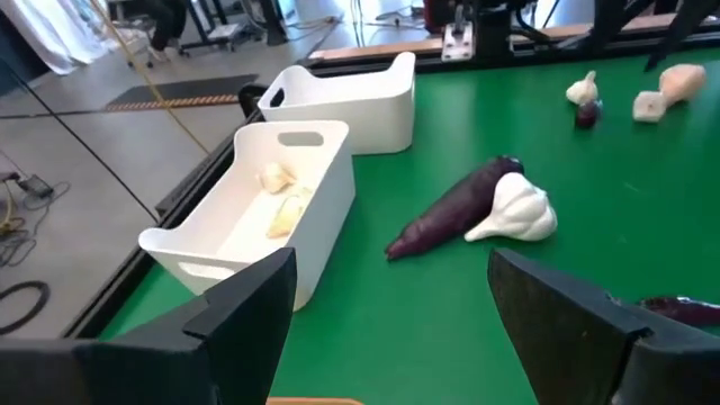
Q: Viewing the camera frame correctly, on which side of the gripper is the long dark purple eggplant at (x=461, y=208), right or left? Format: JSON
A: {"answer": "right"}
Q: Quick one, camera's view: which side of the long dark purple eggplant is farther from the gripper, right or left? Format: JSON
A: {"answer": "right"}
